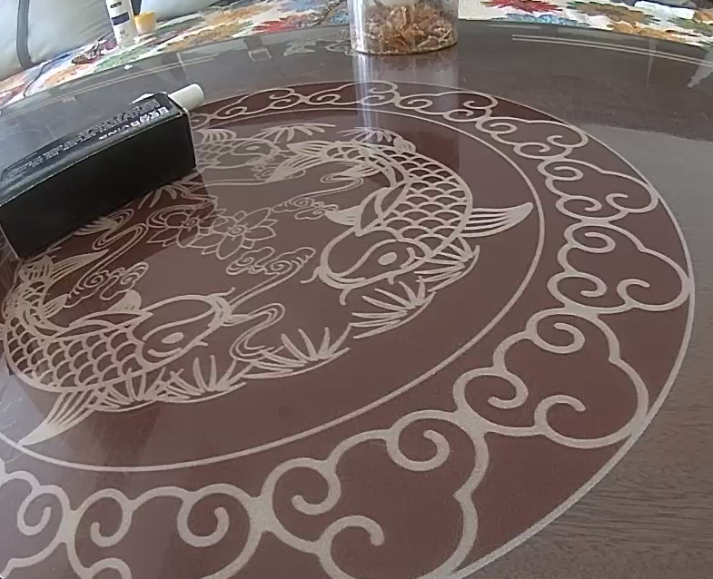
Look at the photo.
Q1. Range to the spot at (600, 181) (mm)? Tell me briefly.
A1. It's about 223mm away.

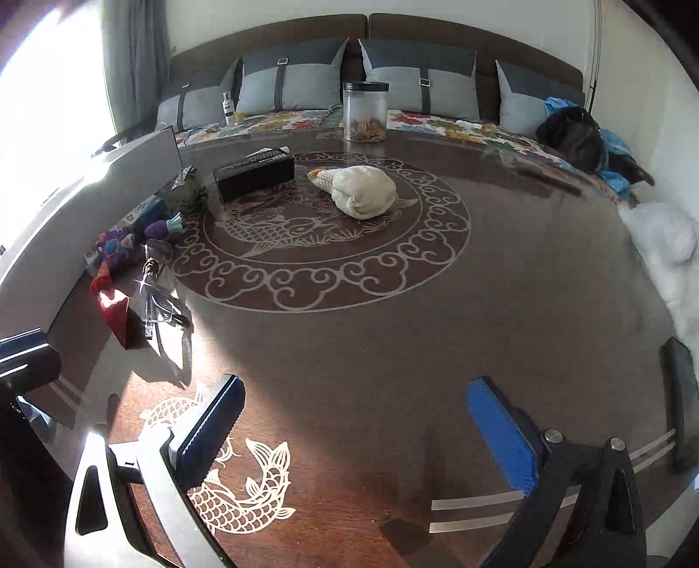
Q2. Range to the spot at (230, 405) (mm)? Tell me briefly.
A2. It's about 95mm away.

